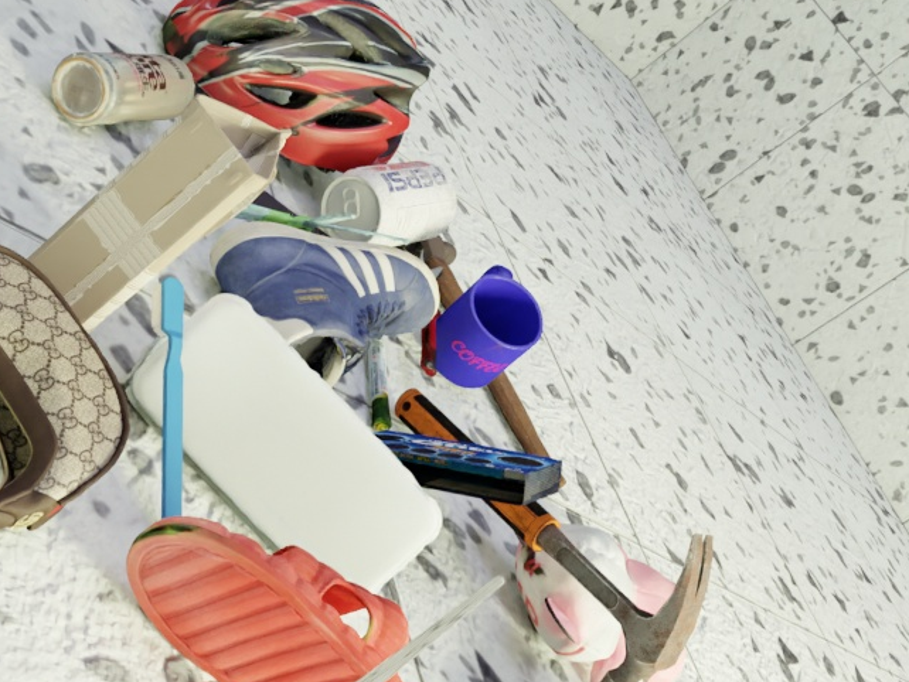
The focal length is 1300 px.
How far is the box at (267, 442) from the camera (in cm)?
85.4
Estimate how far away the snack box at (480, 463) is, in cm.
95.9
